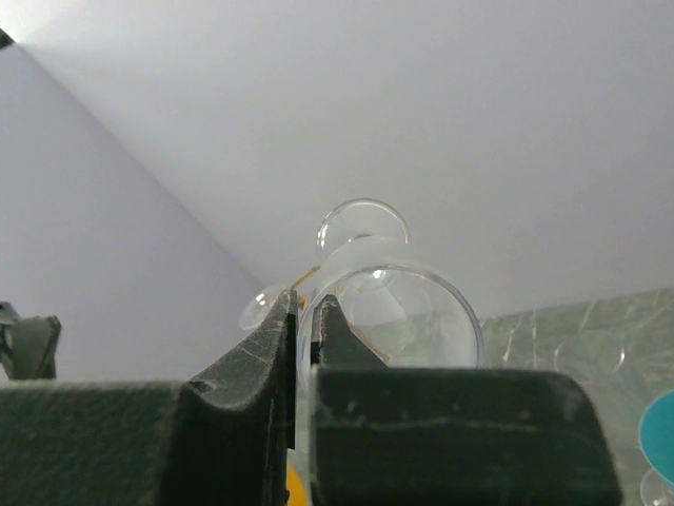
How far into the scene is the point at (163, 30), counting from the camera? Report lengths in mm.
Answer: 692 millimeters.
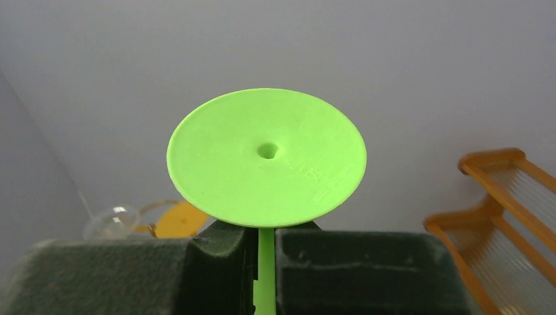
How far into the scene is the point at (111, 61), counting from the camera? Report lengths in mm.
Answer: 569 millimeters.
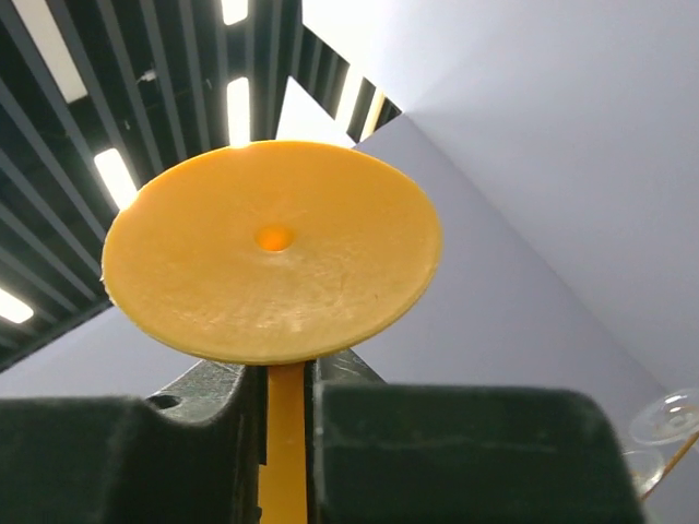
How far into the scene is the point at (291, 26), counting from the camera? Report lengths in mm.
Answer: 2405 millimeters.
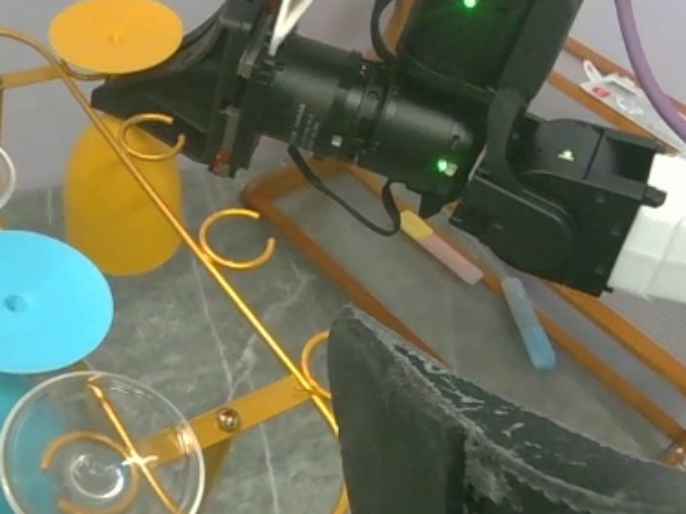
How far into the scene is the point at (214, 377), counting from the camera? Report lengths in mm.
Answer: 728 millimeters.
